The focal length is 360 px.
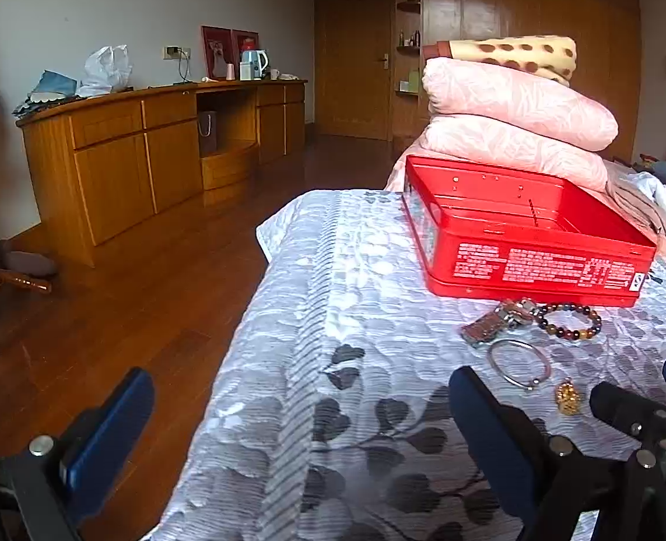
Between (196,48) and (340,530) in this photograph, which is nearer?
(340,530)

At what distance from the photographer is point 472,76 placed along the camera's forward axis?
0.90 meters

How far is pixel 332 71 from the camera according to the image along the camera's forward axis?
3.76 m

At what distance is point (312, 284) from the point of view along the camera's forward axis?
0.29m

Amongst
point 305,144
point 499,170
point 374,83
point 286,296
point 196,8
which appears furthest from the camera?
point 374,83

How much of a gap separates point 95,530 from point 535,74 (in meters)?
1.64

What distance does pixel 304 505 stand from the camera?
13.0cm

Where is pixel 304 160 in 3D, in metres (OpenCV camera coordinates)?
(-0.228, -0.905, 2.853)

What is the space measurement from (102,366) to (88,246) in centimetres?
66.6

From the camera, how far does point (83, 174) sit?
1.11 meters

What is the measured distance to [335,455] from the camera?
15.5 cm

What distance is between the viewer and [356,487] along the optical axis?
13.9cm

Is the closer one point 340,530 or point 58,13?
point 340,530

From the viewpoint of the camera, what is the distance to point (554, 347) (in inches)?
8.93

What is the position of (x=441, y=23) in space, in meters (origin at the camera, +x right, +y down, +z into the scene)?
(1.090, -2.341, 2.710)

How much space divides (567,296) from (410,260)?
15.5 centimetres

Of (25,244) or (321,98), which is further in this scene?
(321,98)

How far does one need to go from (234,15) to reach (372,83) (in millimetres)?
1841

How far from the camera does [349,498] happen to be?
134mm

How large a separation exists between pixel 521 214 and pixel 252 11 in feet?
10.23

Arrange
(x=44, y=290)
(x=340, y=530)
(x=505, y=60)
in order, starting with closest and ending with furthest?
1. (x=340, y=530)
2. (x=505, y=60)
3. (x=44, y=290)

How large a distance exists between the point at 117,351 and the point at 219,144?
159.6 cm

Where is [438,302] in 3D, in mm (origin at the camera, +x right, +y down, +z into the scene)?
(85, 25, 277)
